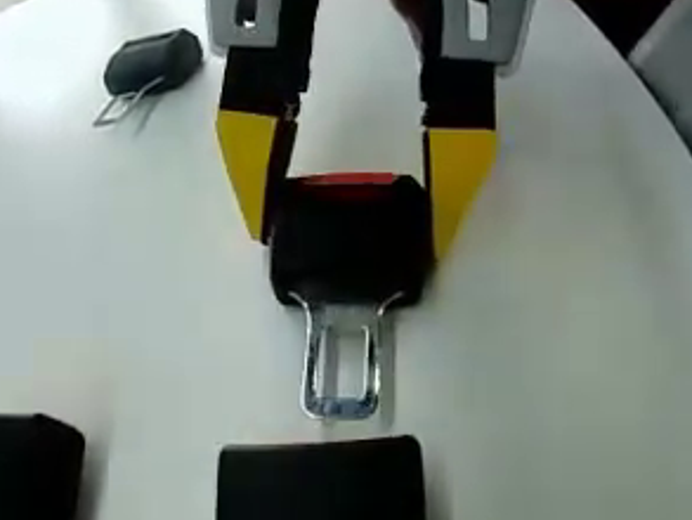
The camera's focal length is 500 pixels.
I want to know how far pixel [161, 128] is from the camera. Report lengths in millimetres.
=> 242 millimetres
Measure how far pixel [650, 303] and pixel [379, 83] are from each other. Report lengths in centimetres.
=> 16.1 centimetres
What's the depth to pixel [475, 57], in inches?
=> 5.8 inches
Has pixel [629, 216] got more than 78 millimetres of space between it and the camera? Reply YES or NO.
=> YES
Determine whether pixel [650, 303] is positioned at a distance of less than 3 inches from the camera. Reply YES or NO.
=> NO
